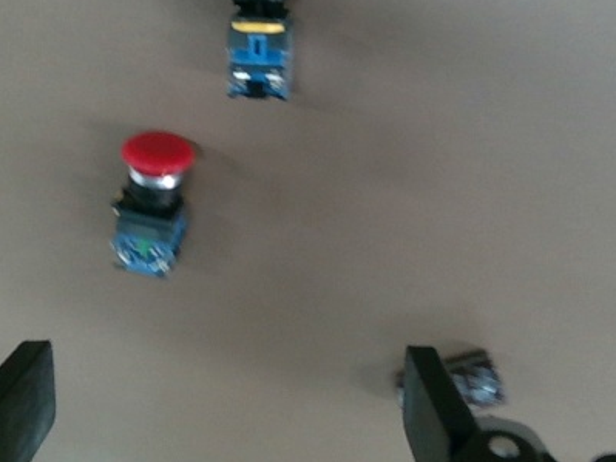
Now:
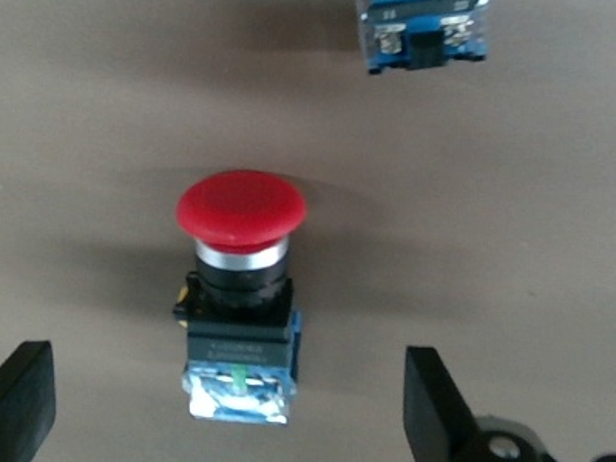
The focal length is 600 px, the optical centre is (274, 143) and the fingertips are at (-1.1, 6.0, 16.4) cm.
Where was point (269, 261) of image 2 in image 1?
[169, 186]
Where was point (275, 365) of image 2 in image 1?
[164, 243]
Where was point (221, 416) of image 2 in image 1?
[129, 268]
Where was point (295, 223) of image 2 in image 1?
[187, 167]
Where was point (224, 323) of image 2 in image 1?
[139, 214]
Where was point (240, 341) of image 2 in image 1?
[146, 226]
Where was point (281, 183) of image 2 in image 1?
[183, 143]
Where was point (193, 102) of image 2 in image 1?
[139, 89]
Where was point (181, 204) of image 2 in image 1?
[123, 146]
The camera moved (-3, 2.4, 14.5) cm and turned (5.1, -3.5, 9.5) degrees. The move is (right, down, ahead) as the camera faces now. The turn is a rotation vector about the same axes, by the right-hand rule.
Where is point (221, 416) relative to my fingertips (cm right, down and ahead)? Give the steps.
In image 1: (129, 268)
Lens distortion: small
With the camera's turn undone = (129, 268) rotated by (-5.1, 3.5, -9.5) degrees = (191, 343)
Disparity in y = 343 - 416 = -73 px
Pixels from centre = 343 - 143 = 200 px
Depth = (focal length * move down - pixels from centre * move ahead) / disparity = (600 * 2.4 - 200 * 14.5) / (-73) = (1440 - 2900) / (-73) = -1460 / (-73) = 20.0 cm
Right of the camera = (x - centre x) * depth / focal length = (221 - 274) * 20.0 / 600 = -1.8 cm
Down from the camera = (y - centre y) * depth / focal length = (416 - 143) * 20.0 / 600 = 9.1 cm
Offset = (right, down, depth) - fingertips = (-1.8, 9.1, 20.0) - (-1.1, 6.0, 16.4) = (-0.7, 3.1, 3.6) cm
Would the fingertips close on that exact spot? no
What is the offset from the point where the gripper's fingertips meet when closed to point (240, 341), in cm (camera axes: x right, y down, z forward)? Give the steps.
In image 1: (146, 226)
Lens distortion: small
With the camera's turn undone = (146, 226) rotated by (-5.1, 3.5, -9.5) degrees = (202, 297)
Disparity in y = 297 - 341 = -44 px
Pixels from centre = 297 - 143 = 154 px
Depth = (focal length * move down - pixels from centre * move ahead) / disparity = (600 * 2.4 - 154 * 14.5) / (-44) = (1440 - 2233) / (-44) = -793 / (-44) = 18.0 cm
Right of the camera = (x - centre x) * depth / focal length = (240 - 274) * 18.0 / 600 = -1.0 cm
Down from the camera = (y - centre y) * depth / focal length = (341 - 143) * 18.0 / 600 = 5.9 cm
Offset = (right, down, depth) - fingertips = (-1.0, 5.9, 18.0) - (-1.1, 6.0, 16.4) = (0.1, -0.1, 1.6) cm
Would the fingertips close on that exact spot? no
